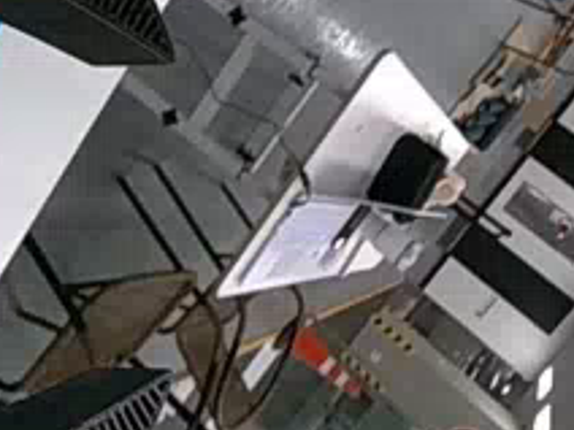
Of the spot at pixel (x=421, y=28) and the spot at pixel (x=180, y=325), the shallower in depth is the spot at pixel (x=180, y=325).
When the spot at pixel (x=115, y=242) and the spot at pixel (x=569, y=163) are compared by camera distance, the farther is the spot at pixel (x=569, y=163).
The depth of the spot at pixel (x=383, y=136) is 1.4 m.
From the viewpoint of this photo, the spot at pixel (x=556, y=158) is 9.0 m away.
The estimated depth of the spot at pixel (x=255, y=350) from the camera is 4.7 m.
